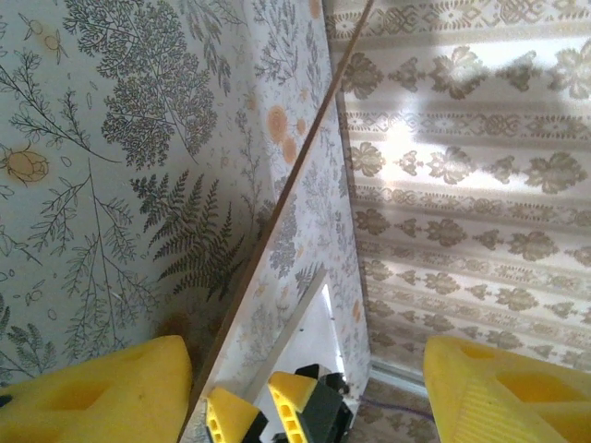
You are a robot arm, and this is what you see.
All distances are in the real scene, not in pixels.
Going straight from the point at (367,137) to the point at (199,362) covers 41.8 cm.
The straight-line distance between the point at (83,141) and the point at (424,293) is 71.6 cm.
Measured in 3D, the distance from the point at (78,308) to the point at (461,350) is 23.2 cm.
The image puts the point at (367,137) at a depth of 58.2 cm.
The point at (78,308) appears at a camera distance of 22.7 cm.
